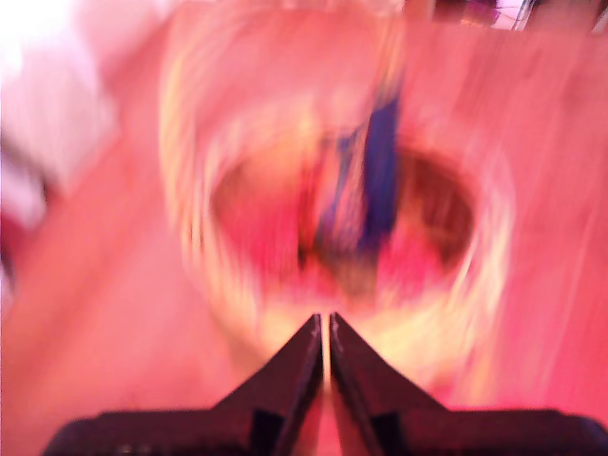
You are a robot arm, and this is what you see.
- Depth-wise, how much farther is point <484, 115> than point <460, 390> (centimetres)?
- 11.0 cm
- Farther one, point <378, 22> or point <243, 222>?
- Point <378, 22>
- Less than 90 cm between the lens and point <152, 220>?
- Yes
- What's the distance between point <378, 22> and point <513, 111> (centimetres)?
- 19.6 cm
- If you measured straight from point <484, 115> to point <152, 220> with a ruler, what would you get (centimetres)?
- 32.8 cm
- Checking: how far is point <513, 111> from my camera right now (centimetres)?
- 39.8 cm
